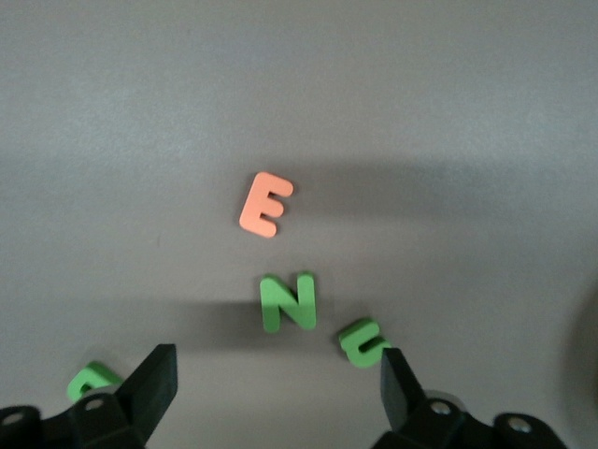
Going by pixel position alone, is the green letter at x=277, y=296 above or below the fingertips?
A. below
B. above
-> B. above
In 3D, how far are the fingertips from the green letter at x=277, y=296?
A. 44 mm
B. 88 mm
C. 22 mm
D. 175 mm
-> A. 44 mm
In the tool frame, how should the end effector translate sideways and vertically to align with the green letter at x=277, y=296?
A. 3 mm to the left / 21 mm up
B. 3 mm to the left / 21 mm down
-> A. 3 mm to the left / 21 mm up
